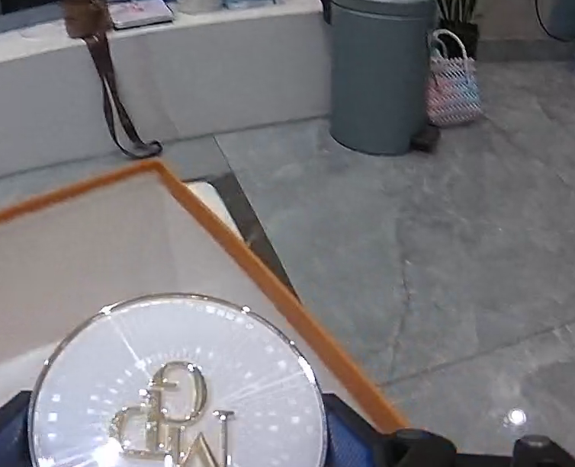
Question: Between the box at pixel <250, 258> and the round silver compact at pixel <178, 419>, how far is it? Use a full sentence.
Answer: The distance of the round silver compact at pixel <178, 419> from the box at pixel <250, 258> is about 0.16 m.

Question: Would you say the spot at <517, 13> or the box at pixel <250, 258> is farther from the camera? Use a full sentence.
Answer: In this photo, of the spot at <517, 13> and the box at pixel <250, 258>, the more distant one is the spot at <517, 13>.

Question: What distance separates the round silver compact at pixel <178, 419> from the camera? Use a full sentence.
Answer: The round silver compact at pixel <178, 419> appears at a camera distance of 0.11 m.

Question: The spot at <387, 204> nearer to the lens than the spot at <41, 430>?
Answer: No.

